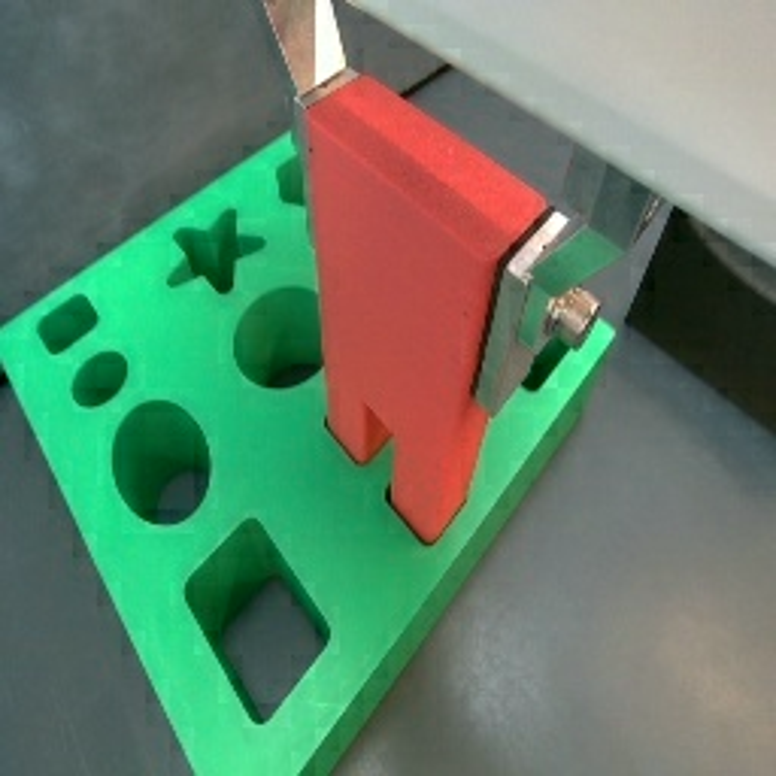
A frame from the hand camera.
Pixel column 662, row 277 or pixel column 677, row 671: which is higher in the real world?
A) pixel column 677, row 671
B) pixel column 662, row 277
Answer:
B
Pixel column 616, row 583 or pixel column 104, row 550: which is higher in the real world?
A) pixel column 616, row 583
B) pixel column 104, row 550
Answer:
B
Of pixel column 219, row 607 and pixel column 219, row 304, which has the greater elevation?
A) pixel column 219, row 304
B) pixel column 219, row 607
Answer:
A
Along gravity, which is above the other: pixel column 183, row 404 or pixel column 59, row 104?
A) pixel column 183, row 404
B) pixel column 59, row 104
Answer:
B
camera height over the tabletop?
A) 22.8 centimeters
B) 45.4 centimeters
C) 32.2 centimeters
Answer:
A
